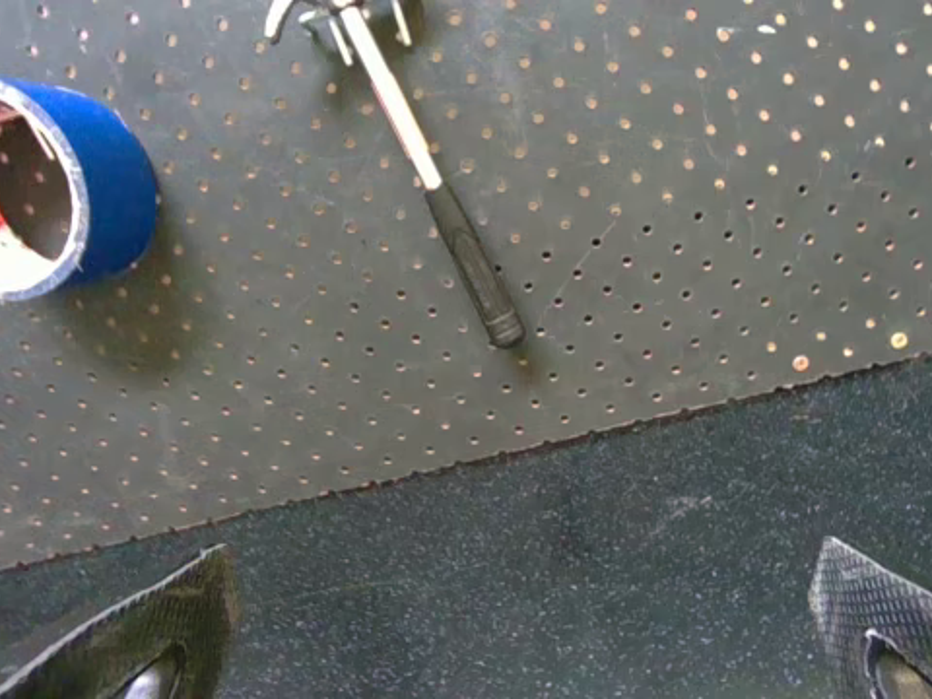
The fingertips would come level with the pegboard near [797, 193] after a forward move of 24 cm.
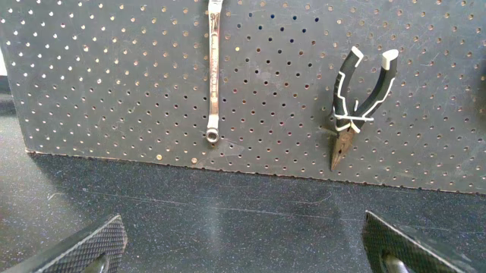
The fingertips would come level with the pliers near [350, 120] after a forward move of 20 cm.
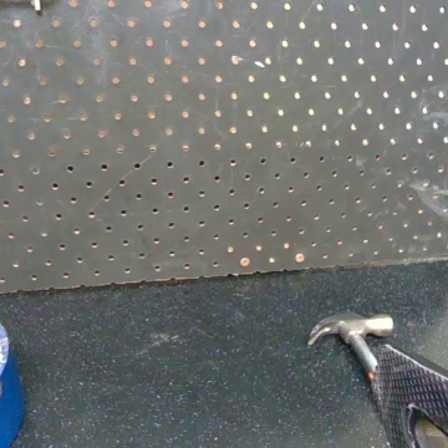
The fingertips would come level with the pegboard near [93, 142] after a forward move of 23 cm.
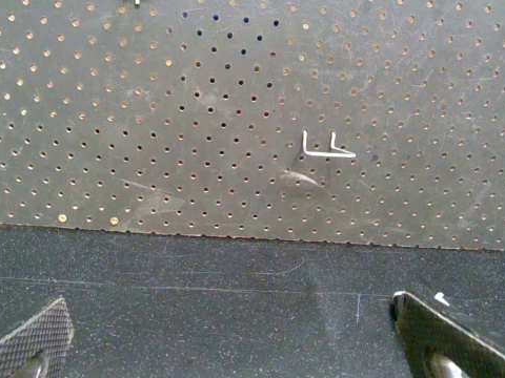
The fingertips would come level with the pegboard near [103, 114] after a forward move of 23 cm.
